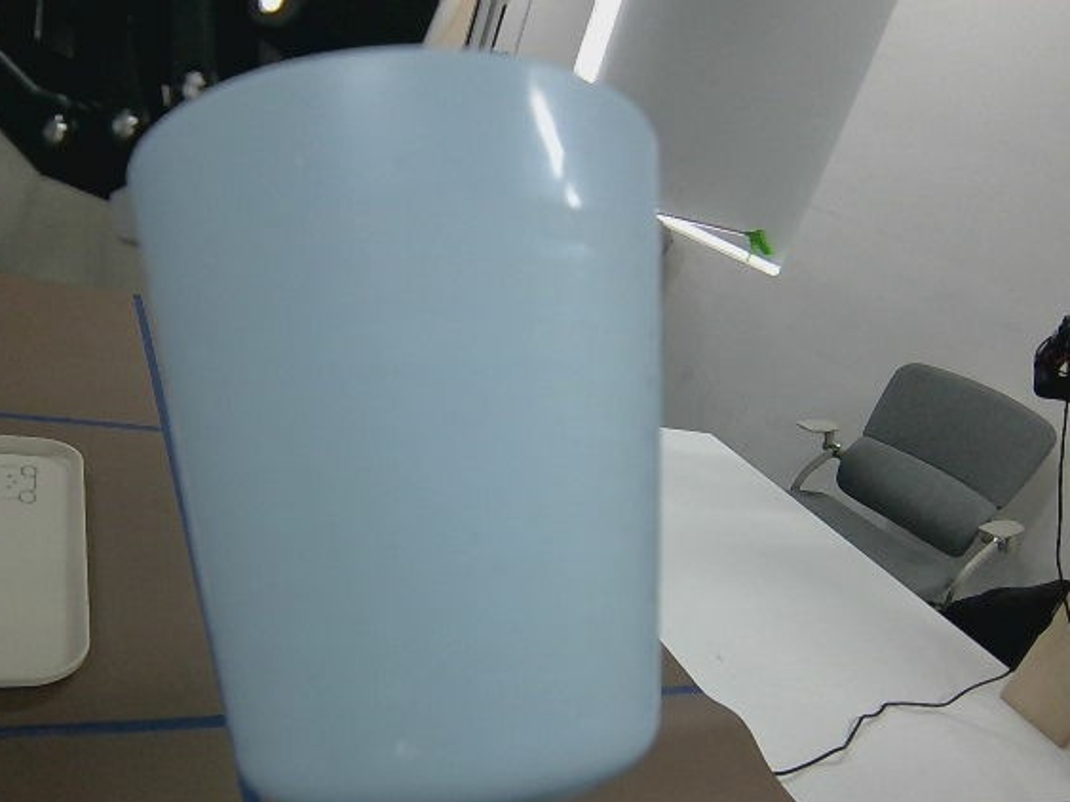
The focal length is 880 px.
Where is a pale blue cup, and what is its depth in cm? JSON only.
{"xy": [400, 242], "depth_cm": 13.7}
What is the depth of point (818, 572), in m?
1.294
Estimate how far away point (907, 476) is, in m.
2.415
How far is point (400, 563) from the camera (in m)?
0.142
